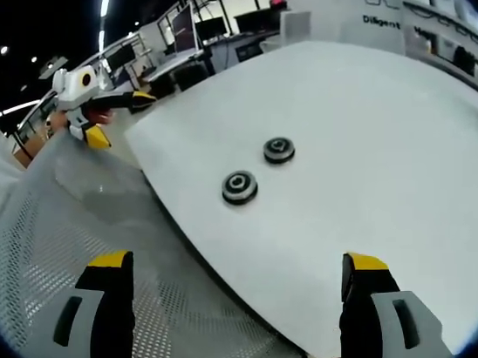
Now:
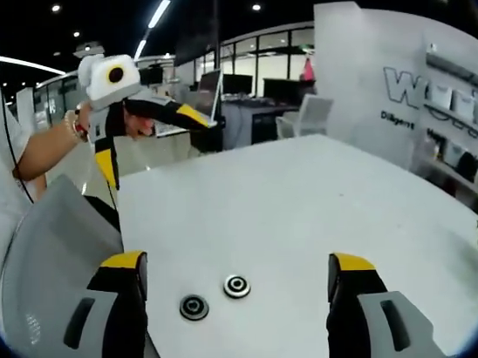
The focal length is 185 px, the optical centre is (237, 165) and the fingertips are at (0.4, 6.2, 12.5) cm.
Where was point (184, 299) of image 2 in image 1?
[226, 179]
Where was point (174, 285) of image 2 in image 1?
[211, 174]
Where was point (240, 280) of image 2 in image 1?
[281, 141]
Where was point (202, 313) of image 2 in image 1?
[249, 189]
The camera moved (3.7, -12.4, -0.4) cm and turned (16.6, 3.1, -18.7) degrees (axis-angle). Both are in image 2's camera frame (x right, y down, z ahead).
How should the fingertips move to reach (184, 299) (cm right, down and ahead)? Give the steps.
In image 1: (226, 179)
Lens distortion: too large to triangulate
Depth ≈ 21.0 cm
Right of the camera ≈ -7.8 cm
Down from the camera ≈ 19.6 cm
Offset = (right, down, depth) - fingertips = (-7.8, 19.6, 21.0) - (0.4, 6.2, 12.5) = (-8.2, 13.4, 8.5) cm
Between the fingers? no
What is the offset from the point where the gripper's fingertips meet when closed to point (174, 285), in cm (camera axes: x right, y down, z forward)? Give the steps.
In image 1: (211, 174)
Lens distortion: too large to triangulate
Depth ≈ 24.5 cm
Right of the camera ≈ -10.5 cm
Down from the camera ≈ 19.8 cm
Offset = (right, down, depth) - fingertips = (-10.5, 19.8, 24.5) - (0.4, 6.2, 12.5) = (-10.9, 13.6, 12.0) cm
Between the fingers? no
